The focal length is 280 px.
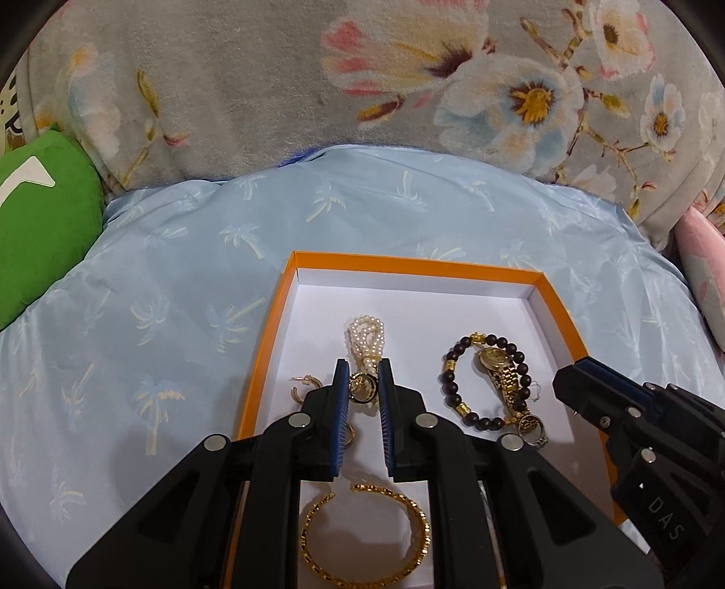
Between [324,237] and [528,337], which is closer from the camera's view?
[528,337]

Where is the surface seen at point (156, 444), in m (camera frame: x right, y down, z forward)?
(-0.120, 0.088, 0.112)

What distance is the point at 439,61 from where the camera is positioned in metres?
0.22

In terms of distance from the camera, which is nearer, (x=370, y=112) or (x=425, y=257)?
(x=425, y=257)

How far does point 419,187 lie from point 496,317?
0.16 meters

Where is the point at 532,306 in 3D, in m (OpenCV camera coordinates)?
(0.149, 0.011, 0.212)

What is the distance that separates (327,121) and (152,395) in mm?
328

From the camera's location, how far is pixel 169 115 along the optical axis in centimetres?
22.7

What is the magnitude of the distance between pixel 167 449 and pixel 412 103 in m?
0.39

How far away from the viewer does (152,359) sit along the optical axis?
0.15 meters

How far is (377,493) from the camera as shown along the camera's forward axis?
11.3cm

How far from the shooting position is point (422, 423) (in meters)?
0.08

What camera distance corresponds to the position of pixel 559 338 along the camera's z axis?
0.572ft

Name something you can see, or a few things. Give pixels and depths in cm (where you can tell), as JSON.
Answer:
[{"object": "gold ring", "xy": [363, 388]}, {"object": "orange box", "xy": [272, 313], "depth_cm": 15.7}, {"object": "green cushion", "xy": [36, 227]}, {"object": "grey floral blanket", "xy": [363, 68], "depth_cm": 23.2}, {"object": "small gold hoop", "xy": [305, 388]}, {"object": "gold watch", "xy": [487, 378], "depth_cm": 16.5}]

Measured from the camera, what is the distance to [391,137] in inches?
12.16

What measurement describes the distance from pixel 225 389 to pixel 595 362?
207mm

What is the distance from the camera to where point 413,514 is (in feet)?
0.34

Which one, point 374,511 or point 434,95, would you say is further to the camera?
point 434,95
